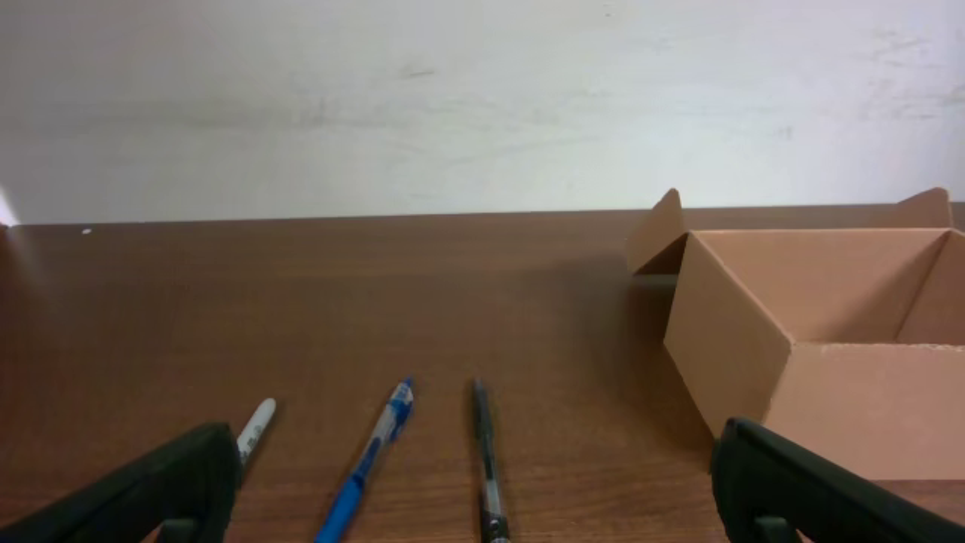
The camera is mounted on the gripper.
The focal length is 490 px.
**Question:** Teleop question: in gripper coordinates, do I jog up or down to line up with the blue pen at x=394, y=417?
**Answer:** Down.

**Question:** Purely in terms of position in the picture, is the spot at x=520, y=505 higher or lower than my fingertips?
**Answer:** Lower.

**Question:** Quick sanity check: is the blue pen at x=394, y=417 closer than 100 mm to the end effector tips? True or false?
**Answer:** False.

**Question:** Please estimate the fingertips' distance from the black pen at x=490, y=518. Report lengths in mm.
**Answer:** Roughly 189 mm.

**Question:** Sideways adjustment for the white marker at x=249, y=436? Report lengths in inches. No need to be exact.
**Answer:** Left: 6 in.

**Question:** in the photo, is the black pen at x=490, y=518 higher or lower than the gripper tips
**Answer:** Lower.

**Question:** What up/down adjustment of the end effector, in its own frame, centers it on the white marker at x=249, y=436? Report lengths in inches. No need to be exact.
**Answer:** Down: 6 in.

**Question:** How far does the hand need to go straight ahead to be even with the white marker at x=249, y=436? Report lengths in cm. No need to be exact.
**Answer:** Roughly 16 cm.

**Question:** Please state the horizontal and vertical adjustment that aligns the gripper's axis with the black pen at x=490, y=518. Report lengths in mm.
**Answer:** Right: 4 mm, down: 158 mm.

